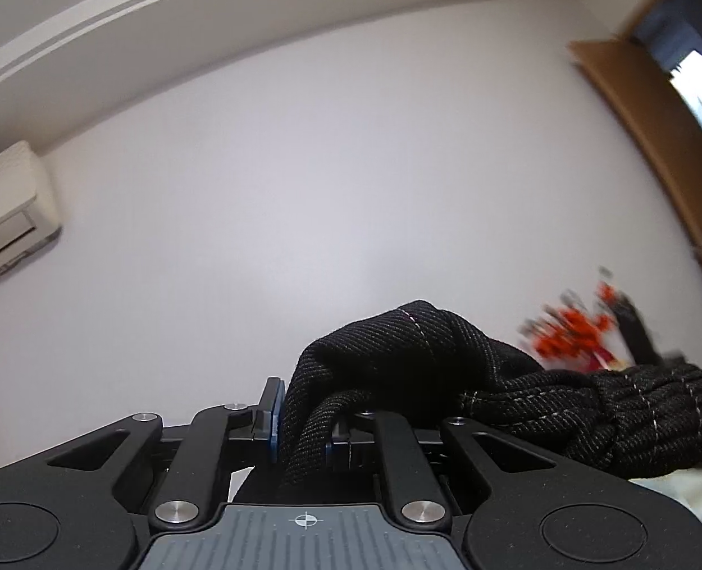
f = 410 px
So how far away from us is the white wall at x=321, y=178 in this picture? Round it. 133 cm
Estimate the depth separation of the spot at x=520, y=201 relative to the spot at x=176, y=370. Round it. 39 cm
Range to the spot at x=349, y=221? Round it. 130 cm
